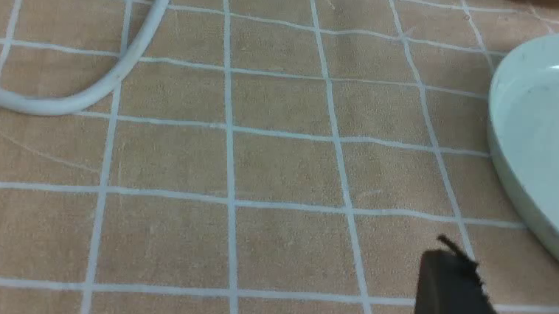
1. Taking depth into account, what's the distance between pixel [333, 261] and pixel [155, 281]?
About 0.067 metres
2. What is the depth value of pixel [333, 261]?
About 0.251 metres
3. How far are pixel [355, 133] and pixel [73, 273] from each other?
About 0.134 metres
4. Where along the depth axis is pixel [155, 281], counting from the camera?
About 0.224 metres
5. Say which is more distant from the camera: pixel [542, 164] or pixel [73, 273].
Pixel [542, 164]
